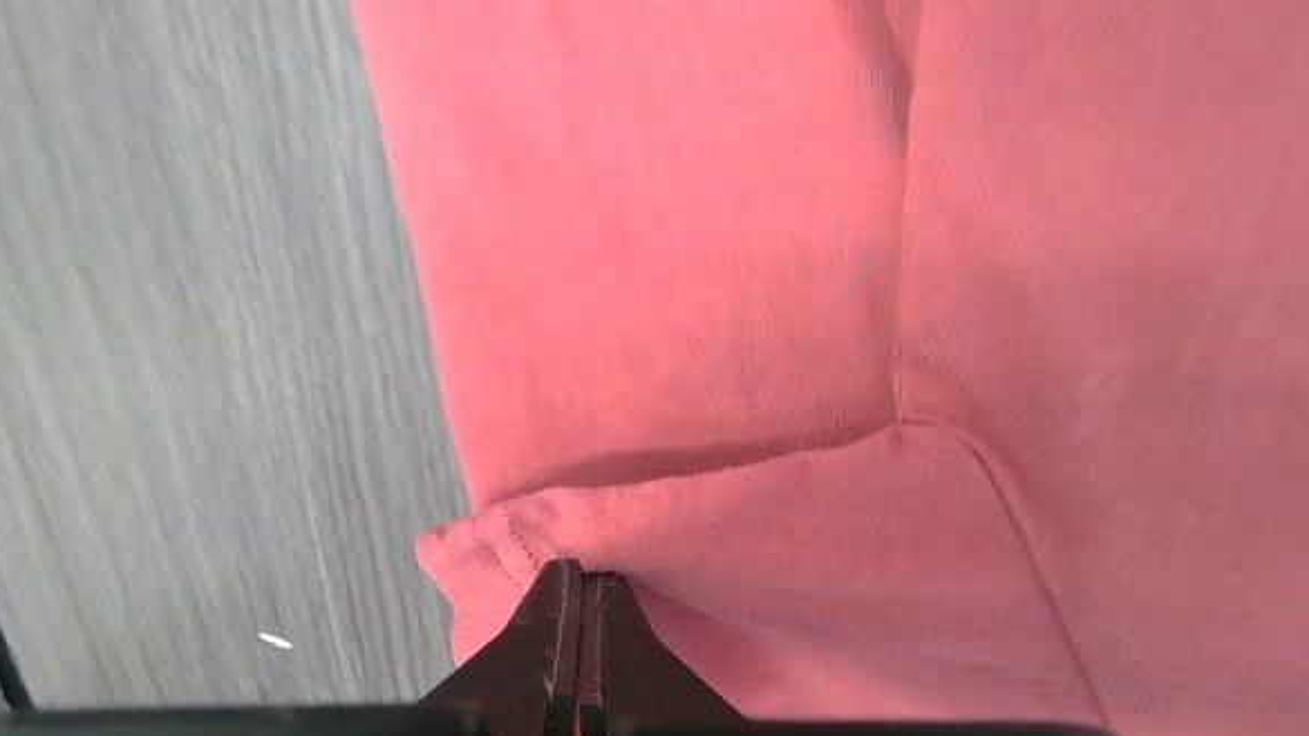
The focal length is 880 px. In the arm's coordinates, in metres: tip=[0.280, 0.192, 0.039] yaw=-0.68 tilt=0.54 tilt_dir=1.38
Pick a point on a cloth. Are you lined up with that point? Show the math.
Cloth: pixel (869, 280)
Going straight down, the gripper lands at: (610, 542)
Offset right in the image ~ 0.040 m
Offset up in the image ~ 0.050 m
Image right, in the arm's axes = (cos(yaw), sin(yaw)) = (cos(-0.68), sin(-0.68)) = (0.778, -0.629)
Image up, in the arm's axes = (-sin(yaw), cos(yaw)) = (0.629, 0.778)
Move = offset right * image right + offset up * image up = 0.040 * (0.778, -0.629) + 0.050 * (0.629, 0.778) = (0.063, 0.014) m
New position = tip + move = (0.280, 0.192) + (0.063, 0.014) = (0.343, 0.206) m
Length of the move = sqrt(0.063**2 + 0.014**2) = 0.065 m
Lined up (within 0.02 m)? 0.065 >= 0.02, so no
